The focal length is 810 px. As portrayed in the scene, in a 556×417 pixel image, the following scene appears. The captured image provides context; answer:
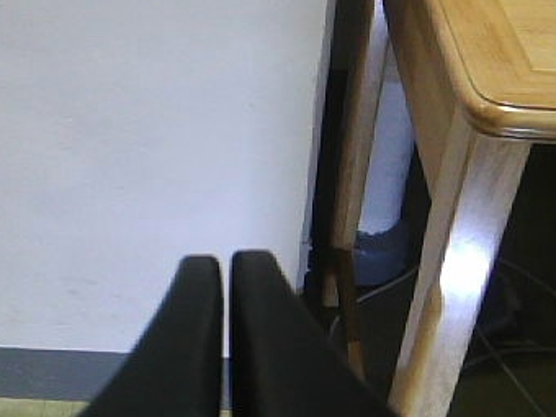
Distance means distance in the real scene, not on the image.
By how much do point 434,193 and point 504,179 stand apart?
0.241ft

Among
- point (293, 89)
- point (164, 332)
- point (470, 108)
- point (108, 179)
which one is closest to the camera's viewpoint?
point (164, 332)

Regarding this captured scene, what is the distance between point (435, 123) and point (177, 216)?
424 mm

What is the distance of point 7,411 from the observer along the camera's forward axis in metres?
1.135

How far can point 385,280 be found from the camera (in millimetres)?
1362

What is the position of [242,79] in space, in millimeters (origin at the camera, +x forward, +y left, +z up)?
(815, 35, 131)

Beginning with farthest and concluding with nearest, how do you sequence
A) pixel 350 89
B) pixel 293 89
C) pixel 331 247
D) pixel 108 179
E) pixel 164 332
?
1. pixel 331 247
2. pixel 350 89
3. pixel 108 179
4. pixel 293 89
5. pixel 164 332

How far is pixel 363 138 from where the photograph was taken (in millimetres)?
1121

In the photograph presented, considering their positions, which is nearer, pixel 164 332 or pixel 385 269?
pixel 164 332

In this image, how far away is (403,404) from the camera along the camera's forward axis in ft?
2.403

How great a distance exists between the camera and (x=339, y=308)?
4.044 feet

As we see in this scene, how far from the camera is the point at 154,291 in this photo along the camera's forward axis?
40.60 inches

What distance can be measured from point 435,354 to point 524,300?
2.551 ft

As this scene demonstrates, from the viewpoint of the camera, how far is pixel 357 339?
1.150 metres

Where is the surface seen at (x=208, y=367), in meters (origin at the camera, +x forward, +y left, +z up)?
(0.089, 0.007, -0.017)

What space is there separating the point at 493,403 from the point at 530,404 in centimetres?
5.4

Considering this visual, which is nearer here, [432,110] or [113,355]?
[432,110]

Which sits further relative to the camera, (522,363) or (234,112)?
(522,363)

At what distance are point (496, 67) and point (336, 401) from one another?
46.2cm

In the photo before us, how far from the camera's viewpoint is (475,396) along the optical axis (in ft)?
4.129

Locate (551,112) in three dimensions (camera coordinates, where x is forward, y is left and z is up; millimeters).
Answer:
(482, -159, 57)

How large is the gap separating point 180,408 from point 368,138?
3.504ft

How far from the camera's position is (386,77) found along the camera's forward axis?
109.0 centimetres
